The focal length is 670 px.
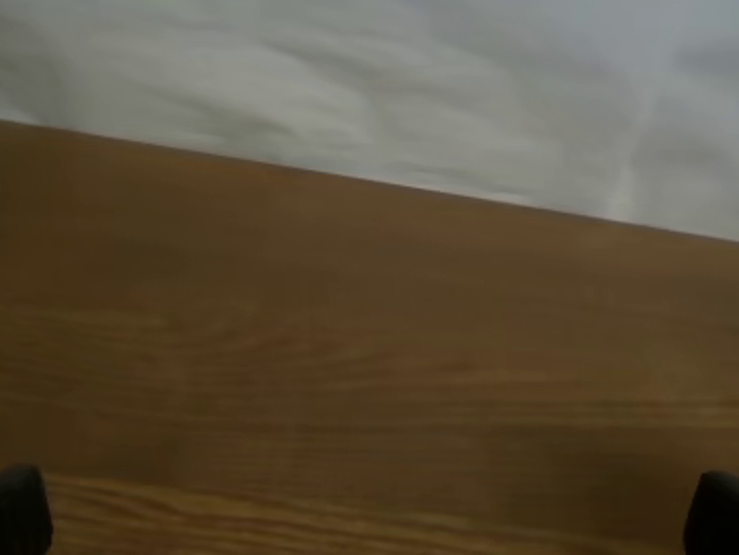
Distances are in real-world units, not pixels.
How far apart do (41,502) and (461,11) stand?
1.783ft

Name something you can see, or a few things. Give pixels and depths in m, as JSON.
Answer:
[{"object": "pale wall", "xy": [375, 39], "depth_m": 0.574}]

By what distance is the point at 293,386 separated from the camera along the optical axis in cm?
37.8

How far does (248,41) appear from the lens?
57.6 centimetres

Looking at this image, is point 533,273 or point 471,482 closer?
point 471,482

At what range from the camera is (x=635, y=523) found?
1.096 feet

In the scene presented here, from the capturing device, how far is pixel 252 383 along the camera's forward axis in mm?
372

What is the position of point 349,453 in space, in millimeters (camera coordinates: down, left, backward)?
(90, 11, -342)

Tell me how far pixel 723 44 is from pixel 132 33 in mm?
514

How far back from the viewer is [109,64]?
1.932 ft

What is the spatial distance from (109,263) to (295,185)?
8.11 inches

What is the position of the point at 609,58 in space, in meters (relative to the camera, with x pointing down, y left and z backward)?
(-0.192, -0.209, -0.578)

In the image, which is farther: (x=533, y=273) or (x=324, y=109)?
(x=324, y=109)

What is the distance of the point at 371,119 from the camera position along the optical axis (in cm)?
61.4

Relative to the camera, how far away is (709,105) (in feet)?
1.967

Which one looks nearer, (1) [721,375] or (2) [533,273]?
(1) [721,375]

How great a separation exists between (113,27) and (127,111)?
76mm

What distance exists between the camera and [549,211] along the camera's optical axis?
0.656 m
